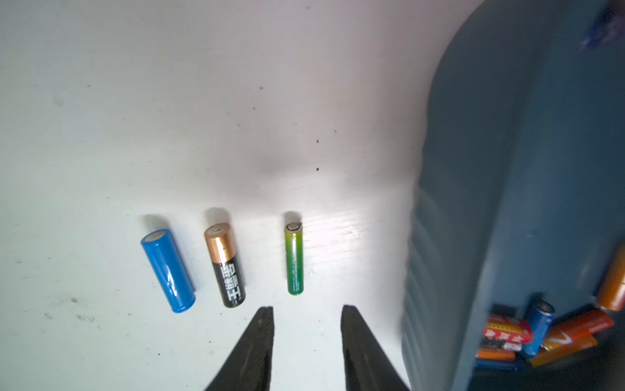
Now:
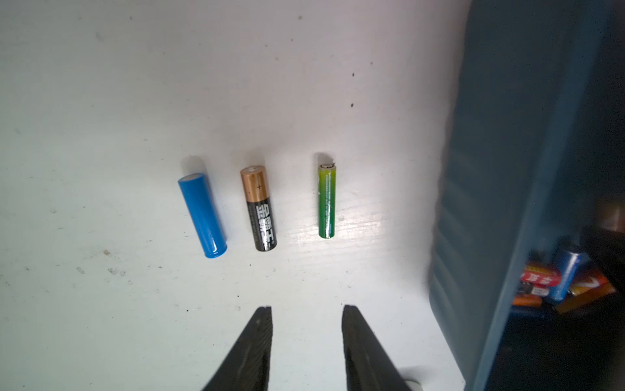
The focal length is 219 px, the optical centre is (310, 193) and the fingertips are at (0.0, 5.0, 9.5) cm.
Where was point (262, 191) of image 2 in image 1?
[227, 252]
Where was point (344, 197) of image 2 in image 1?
[313, 252]
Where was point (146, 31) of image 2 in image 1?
[105, 97]
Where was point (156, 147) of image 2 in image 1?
[119, 205]
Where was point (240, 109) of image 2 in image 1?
[203, 172]
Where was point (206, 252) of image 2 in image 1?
[174, 307]
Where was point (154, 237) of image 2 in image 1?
[122, 286]
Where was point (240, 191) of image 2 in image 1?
[207, 246]
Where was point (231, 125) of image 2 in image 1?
[195, 186]
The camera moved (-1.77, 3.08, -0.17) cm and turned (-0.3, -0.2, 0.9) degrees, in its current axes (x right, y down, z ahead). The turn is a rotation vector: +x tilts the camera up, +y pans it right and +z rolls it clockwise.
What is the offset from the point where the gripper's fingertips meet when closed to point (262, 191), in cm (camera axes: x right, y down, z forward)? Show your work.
Match in image 1: (227, 252)
Lens distortion: small
Without the rotation = (227, 252) rotated by (0.3, 0.2, -0.9) degrees = (229, 252)
Shift in y = 252 − 191 = 61 px
Pixels from centre = 252 − 193 = 59 px
Depth = (focal length × move down − pixels from centre × move ahead) ÷ shift = (219 × 3.08 − 59 × (-0.17)) ÷ 61 = (674.52 − (-10.03)) ÷ 61 = 684.55 ÷ 61 = 11.2 cm
Right of the camera = (x − centre x) × depth ÷ focal length = (262 − 310) × 11.2 ÷ 219 = -2.5 cm
Down from the camera = (y − centre y) × depth ÷ focal length = (191 − 193) × 11.2 ÷ 219 = -0.1 cm
From the fingertips = (right, down, depth) − fingertips = (-2.5, -0.1, 11.2) − (0.0, 5.0, 9.5) = (-2.5, -5.1, 1.7) cm
Between the fingers? no
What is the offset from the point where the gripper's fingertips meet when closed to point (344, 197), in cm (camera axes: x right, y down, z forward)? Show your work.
Match in image 1: (313, 252)
Lens distortion: small
Without the rotation = (313, 252) rotated by (0.3, 0.2, -0.9) degrees = (315, 251)
Shift in y = 251 − 197 = 54 px
Pixels from centre = 251 − 193 = 58 px
Depth = (focal length × move down − pixels from centre × move ahead) ÷ shift = (219 × 3.08 − 58 × (-0.17)) ÷ 54 = (674.52 − (-9.86)) ÷ 54 = 684.38 ÷ 54 = 12.7 cm
Right of the camera = (x − centre x) × depth ÷ focal length = (344 − 310) × 12.7 ÷ 219 = 2.0 cm
Down from the camera = (y − centre y) × depth ÷ focal length = (197 − 193) × 12.7 ÷ 219 = 0.2 cm
From the fingertips = (right, down, depth) − fingertips = (2.0, 0.2, 12.7) − (0.0, 5.0, 9.5) = (2.0, -4.8, 3.2) cm
Between the fingers? no
